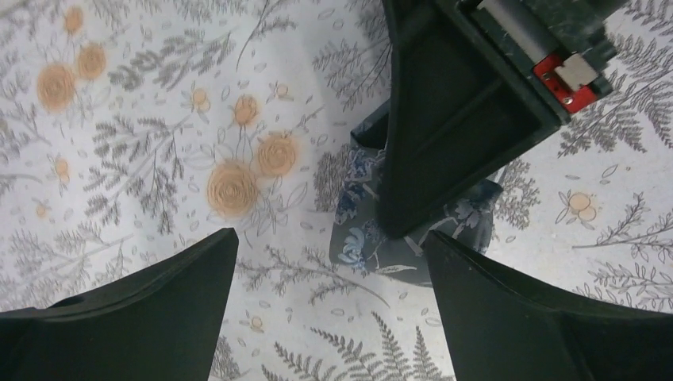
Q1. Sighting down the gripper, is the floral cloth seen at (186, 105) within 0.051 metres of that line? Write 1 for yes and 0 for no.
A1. 0

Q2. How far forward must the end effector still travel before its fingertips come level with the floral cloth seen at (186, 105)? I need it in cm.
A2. 12.6 centimetres

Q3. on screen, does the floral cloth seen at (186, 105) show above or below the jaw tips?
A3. above

